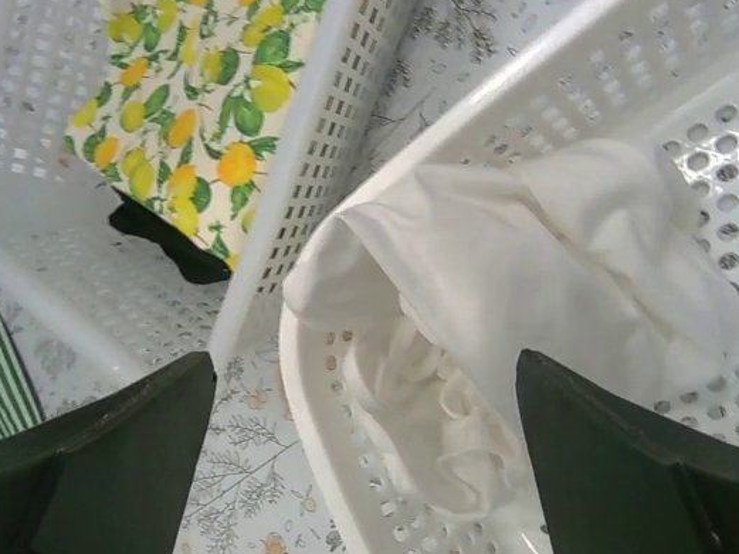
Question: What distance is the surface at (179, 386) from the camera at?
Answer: Around 12.1 centimeters

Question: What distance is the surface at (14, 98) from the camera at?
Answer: Around 36.1 centimeters

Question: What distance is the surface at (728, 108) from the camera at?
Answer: Around 23.1 centimeters

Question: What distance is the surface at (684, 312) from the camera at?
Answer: Around 21.1 centimeters

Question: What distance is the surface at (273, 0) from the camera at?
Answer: Around 28.3 centimeters

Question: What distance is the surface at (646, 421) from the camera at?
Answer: Around 9.4 centimeters

